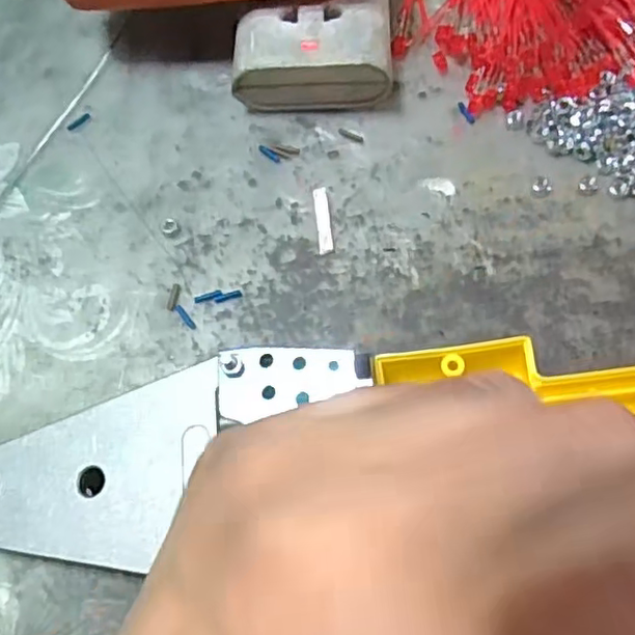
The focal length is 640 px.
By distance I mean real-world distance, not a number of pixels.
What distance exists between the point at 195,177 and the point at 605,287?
0.536 ft

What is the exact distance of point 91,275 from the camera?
24.4cm

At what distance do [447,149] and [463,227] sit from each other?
0.04 metres

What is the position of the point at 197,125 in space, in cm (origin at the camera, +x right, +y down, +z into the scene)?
(-5.0, -8.1, 26.7)

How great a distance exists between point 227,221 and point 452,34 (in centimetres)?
12.8

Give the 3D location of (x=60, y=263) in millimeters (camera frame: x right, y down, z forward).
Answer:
(-100, -21, 247)

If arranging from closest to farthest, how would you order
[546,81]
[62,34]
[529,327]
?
[529,327], [546,81], [62,34]

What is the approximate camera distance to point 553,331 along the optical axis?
230 mm

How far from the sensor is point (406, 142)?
10.26 inches

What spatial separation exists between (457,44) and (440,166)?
5.9 centimetres

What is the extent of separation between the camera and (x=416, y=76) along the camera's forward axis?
0.27 m

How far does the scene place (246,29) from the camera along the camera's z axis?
25.2cm

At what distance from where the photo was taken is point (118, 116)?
0.27 metres

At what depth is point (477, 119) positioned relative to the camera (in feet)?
0.86

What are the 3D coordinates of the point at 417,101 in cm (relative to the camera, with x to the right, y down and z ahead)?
(4.2, -9.1, 26.9)

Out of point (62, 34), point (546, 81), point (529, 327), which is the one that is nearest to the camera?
point (529, 327)

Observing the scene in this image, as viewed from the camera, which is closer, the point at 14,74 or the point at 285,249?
the point at 285,249

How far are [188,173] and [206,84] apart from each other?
1.78 inches

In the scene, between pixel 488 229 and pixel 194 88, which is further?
pixel 194 88

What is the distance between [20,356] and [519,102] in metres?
0.22

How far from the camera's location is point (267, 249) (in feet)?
0.81

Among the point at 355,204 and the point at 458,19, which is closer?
the point at 355,204

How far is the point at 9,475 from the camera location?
0.20 m
